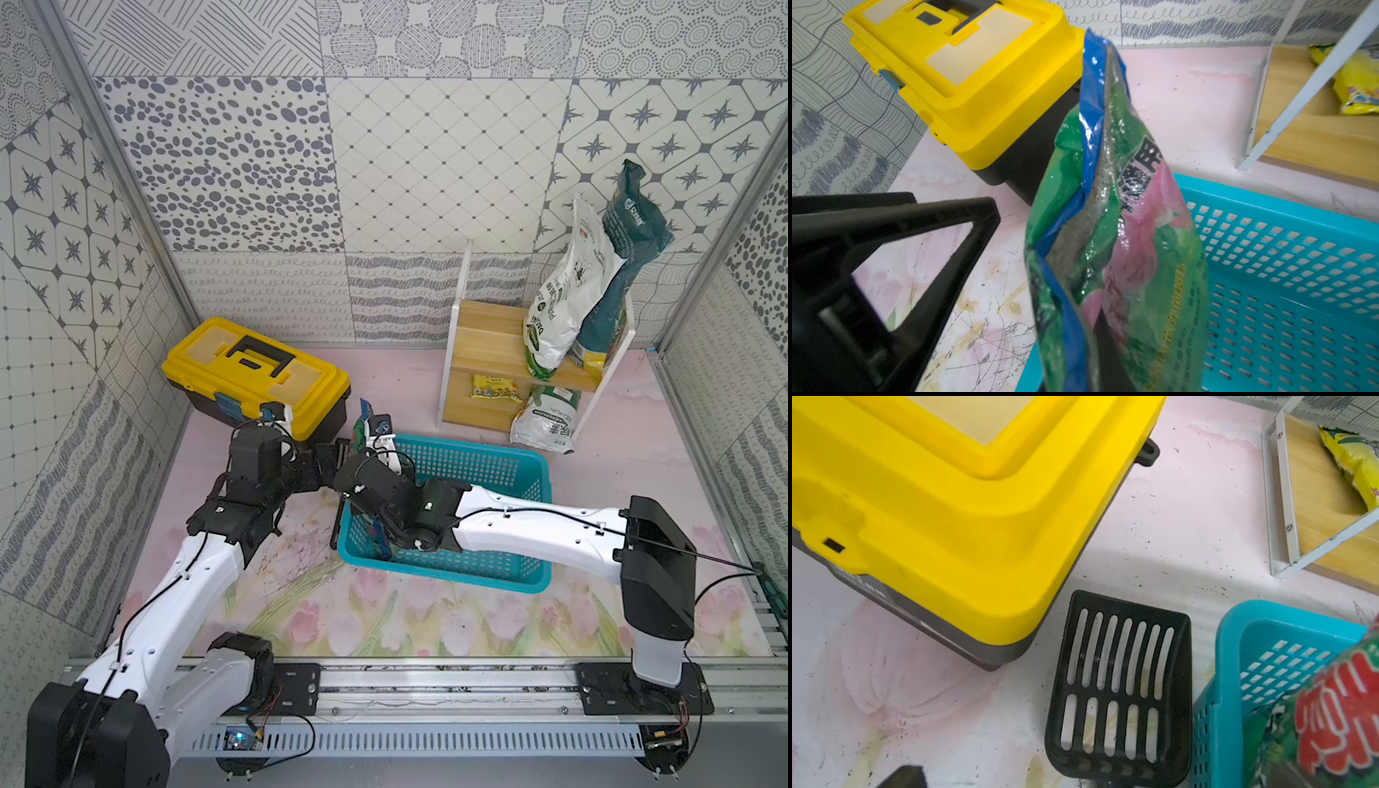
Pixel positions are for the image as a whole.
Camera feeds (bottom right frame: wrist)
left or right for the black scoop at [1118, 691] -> right
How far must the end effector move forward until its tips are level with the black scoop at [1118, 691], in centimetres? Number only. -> 14.4
